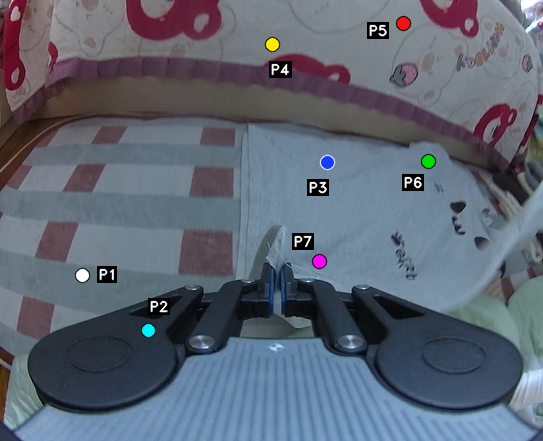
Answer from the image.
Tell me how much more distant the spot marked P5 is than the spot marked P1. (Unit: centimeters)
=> 16.7 cm
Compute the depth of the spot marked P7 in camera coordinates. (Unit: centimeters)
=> 32.7 cm
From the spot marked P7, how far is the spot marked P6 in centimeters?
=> 49.8 cm
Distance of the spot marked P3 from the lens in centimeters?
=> 48.6 cm
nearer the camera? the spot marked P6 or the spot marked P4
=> The spot marked P4
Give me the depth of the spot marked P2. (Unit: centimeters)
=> 6.0 cm
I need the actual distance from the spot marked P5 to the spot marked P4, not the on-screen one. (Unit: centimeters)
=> 32.5 cm
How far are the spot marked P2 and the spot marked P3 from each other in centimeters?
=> 46.7 cm
